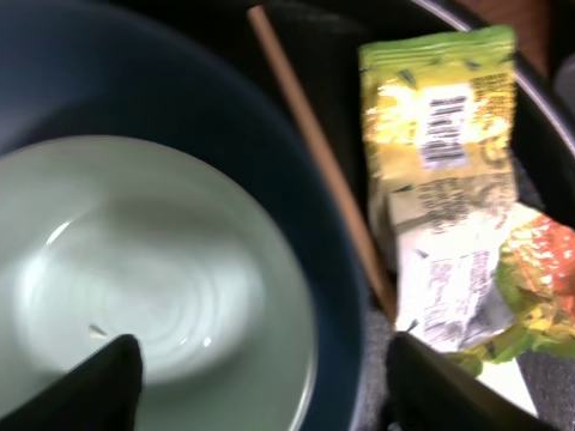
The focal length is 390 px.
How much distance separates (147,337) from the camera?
0.154 meters

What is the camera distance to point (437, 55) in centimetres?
13.8

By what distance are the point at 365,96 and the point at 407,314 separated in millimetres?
77

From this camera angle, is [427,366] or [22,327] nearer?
[427,366]

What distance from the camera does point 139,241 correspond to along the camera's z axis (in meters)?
0.152

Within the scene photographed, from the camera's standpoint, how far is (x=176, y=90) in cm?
12.5

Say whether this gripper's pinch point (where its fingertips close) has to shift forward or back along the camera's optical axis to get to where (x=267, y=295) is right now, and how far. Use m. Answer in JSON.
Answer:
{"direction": "forward", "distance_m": 0.058}

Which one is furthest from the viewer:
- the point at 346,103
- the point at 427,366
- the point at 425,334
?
the point at 346,103

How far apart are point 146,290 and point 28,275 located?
0.155ft

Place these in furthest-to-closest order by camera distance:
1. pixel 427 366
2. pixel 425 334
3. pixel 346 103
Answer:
pixel 346 103 > pixel 425 334 > pixel 427 366

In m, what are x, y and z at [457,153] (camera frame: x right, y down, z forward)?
(0.061, -0.022, 0.144)

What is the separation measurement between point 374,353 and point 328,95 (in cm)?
10.8

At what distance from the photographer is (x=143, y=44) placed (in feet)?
0.364

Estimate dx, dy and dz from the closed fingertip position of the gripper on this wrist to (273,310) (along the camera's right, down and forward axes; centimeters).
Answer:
(0.1, 0.3, 5.6)

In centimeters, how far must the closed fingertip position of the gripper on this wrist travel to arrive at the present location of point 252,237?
6.2

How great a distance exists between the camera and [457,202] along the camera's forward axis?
13.8 centimetres

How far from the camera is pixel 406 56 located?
0.137m

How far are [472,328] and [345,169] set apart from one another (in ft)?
0.249

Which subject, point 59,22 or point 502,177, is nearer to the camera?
point 59,22

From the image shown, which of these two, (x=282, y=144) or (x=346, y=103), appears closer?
(x=282, y=144)

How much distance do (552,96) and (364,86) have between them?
7.1 cm

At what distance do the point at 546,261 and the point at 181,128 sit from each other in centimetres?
14.6

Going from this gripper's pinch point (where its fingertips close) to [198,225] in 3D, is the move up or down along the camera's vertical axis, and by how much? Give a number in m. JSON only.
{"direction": "up", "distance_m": 0.030}

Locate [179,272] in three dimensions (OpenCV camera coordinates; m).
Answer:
(-0.044, 0.023, 0.155)

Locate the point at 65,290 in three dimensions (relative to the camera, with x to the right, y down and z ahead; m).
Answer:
(-0.089, 0.030, 0.150)

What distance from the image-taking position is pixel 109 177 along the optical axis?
0.485ft

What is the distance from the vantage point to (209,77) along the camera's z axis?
0.113 m
